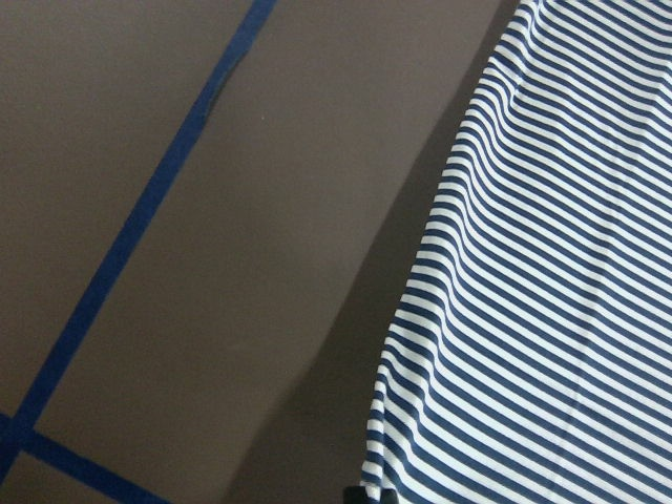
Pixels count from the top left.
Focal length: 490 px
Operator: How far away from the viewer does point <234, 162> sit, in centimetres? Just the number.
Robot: 22.9
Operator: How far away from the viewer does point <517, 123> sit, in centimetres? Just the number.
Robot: 23.7
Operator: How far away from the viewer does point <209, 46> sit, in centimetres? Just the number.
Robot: 23.5
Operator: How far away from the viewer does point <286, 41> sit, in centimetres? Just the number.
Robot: 23.6
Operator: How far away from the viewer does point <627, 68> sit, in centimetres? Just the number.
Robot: 24.5
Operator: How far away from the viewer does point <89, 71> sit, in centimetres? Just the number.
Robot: 23.3
